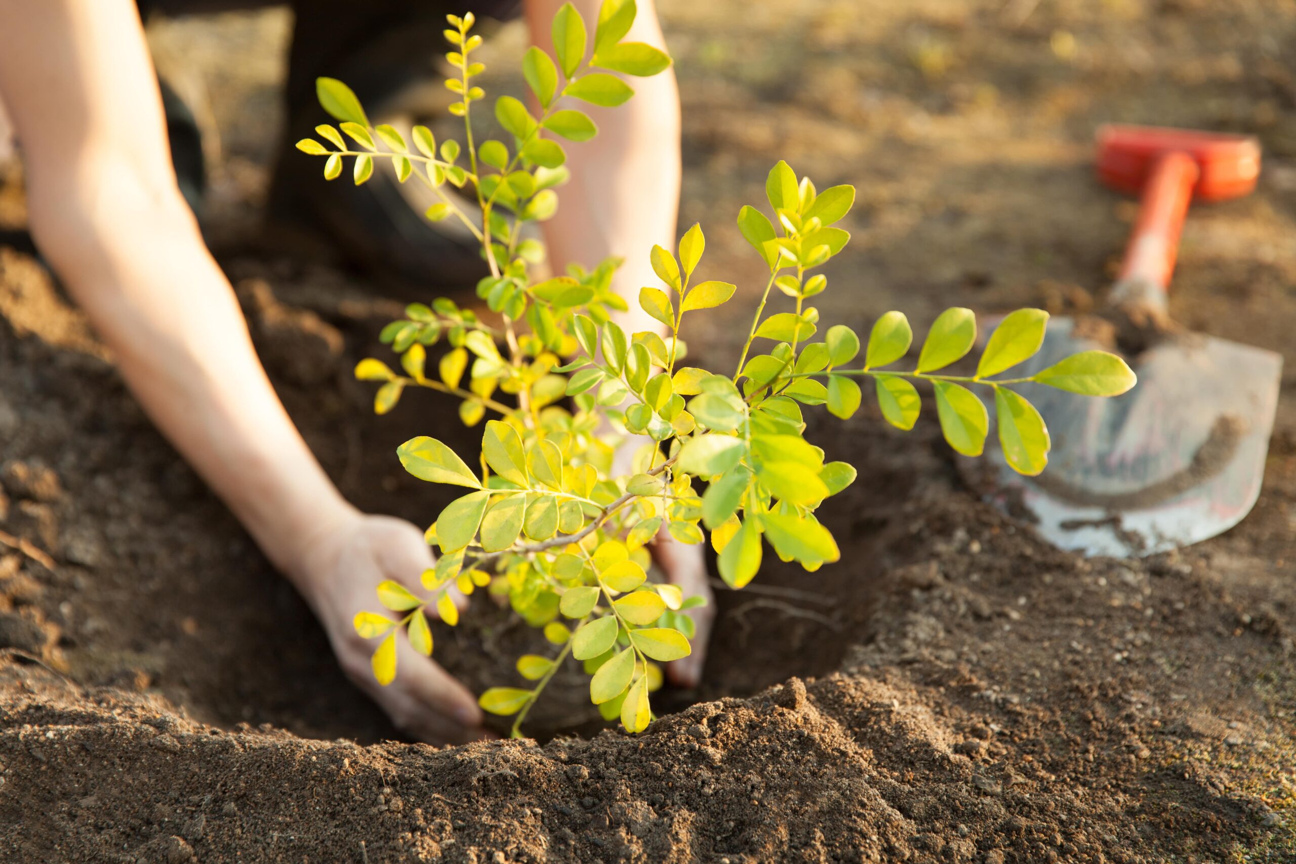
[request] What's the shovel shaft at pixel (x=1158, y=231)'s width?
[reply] 4 cm.
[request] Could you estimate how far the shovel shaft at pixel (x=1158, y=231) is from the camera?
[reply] 104 cm.
